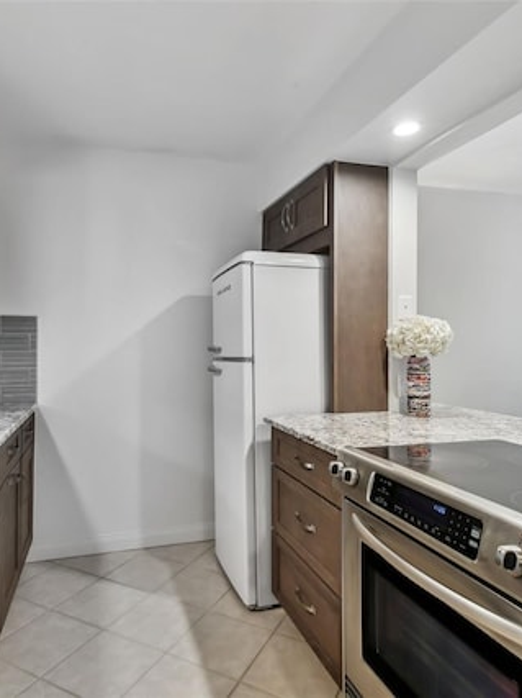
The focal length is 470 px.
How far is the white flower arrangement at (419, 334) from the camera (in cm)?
212.7
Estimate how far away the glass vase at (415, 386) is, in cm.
214.5
